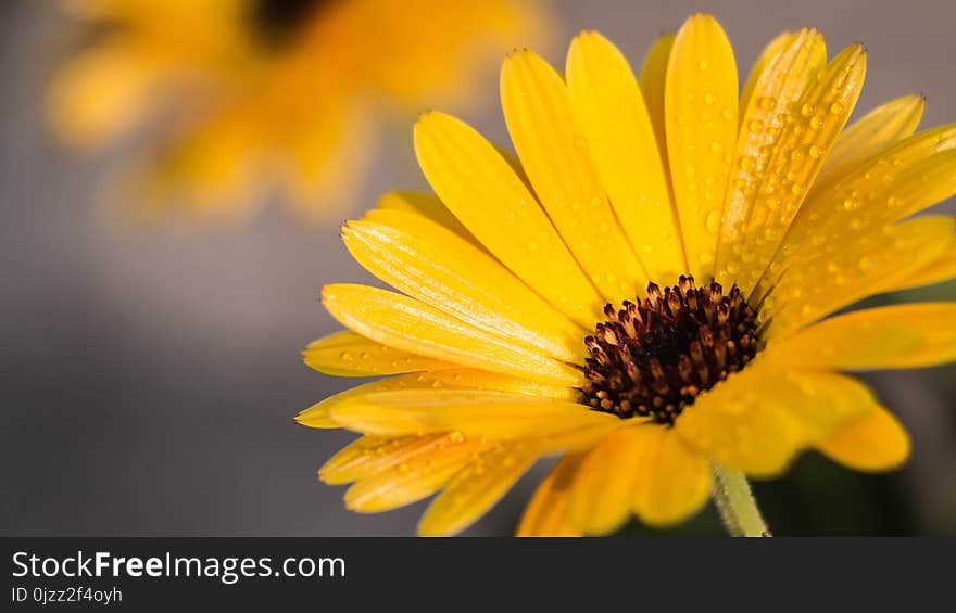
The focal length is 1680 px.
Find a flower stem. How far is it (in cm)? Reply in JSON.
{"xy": [738, 505], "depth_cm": 12.3}
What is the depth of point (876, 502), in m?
0.190
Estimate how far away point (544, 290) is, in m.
0.151
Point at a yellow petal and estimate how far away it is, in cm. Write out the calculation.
Pixel: (464, 413)
Edges: (329, 411), (616, 418)
Apparent span = sqrt((616 - 329)**2 + (418 - 411)**2) = 287 px
Actual span ~ 2.1 cm
Distance = focal length * actual span / apparent span = 1680 * 2.1 / 287 = 12.3 cm
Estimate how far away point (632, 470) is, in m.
0.115
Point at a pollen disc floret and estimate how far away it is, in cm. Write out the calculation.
Pixel: (667, 348)
Edges: (582, 390), (752, 309)
Apparent span = sqrt((752 - 582)**2 + (390 - 309)**2) = 188 px
Actual span ~ 1.7 cm
Distance = focal length * actual span / apparent span = 1680 * 1.7 / 188 = 15.2 cm
